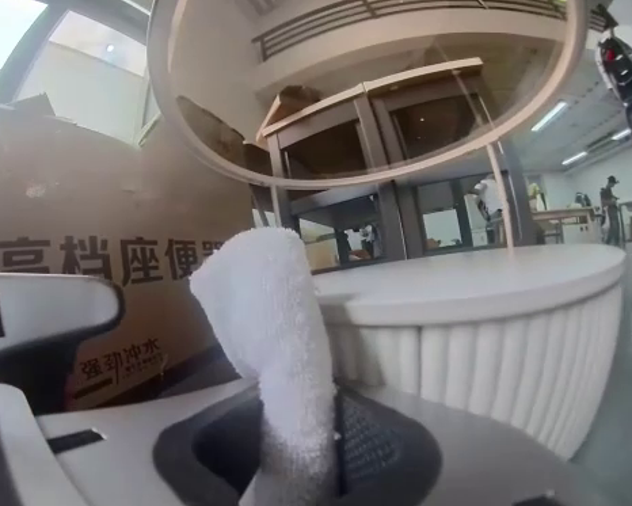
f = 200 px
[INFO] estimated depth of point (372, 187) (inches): 23.5
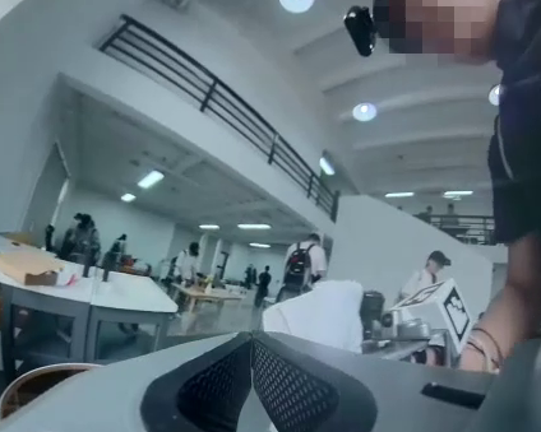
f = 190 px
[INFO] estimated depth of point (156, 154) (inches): 119.7
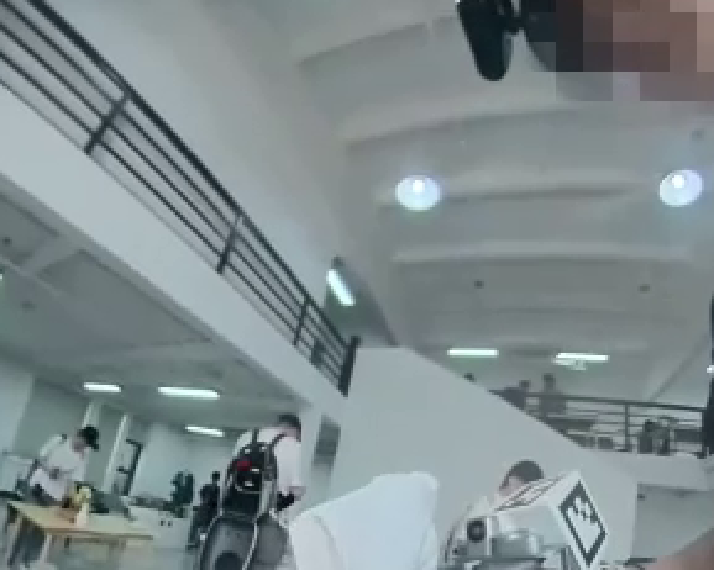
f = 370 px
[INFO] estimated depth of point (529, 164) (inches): 207.0
